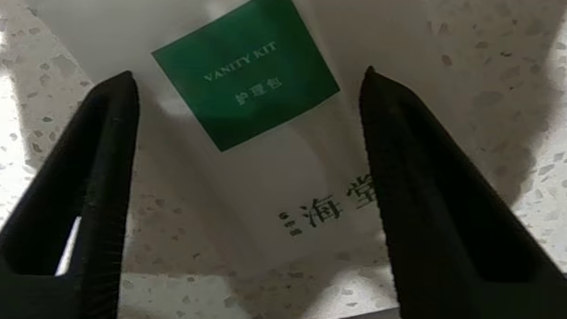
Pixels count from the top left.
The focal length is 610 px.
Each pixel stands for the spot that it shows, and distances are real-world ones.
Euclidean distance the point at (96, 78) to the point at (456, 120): 3.2 in
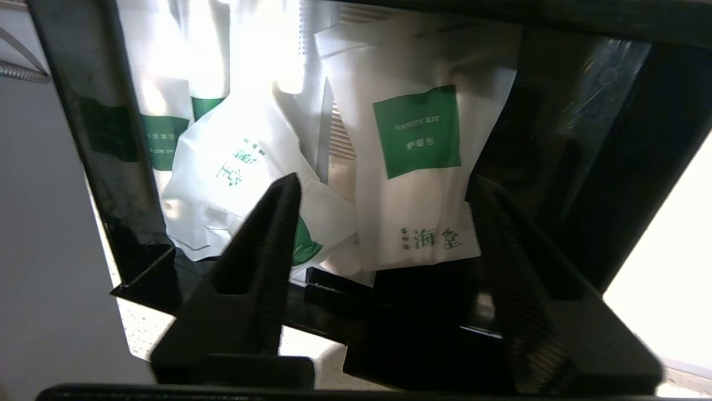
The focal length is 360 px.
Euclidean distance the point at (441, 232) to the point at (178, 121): 4.9 in
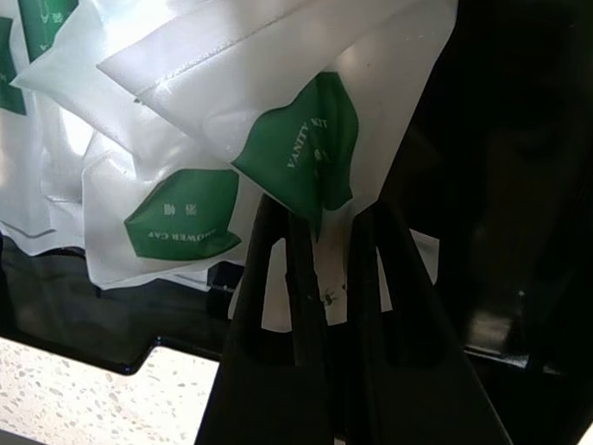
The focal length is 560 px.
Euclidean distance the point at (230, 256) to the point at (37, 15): 3.1 in
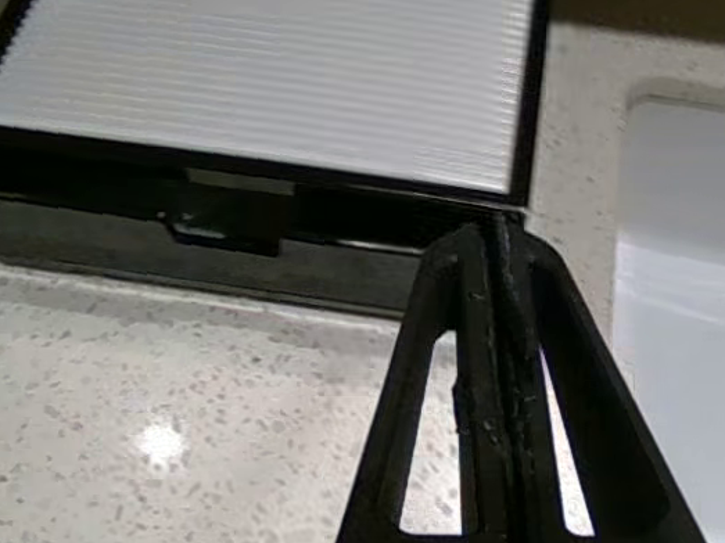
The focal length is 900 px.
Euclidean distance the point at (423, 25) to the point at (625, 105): 4.5 in
